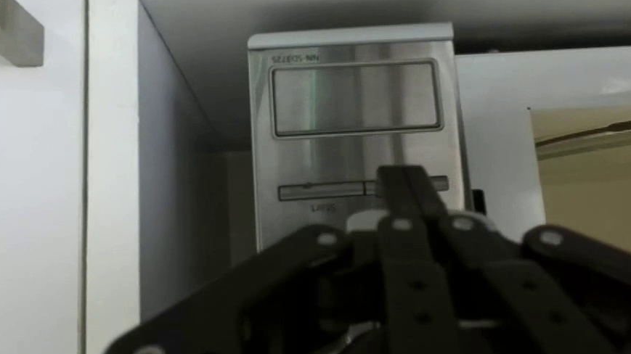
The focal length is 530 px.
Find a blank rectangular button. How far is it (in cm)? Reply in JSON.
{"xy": [305, 191], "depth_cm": 20.7}
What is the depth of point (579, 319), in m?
0.089
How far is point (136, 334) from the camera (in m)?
0.090
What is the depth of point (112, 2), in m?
0.210
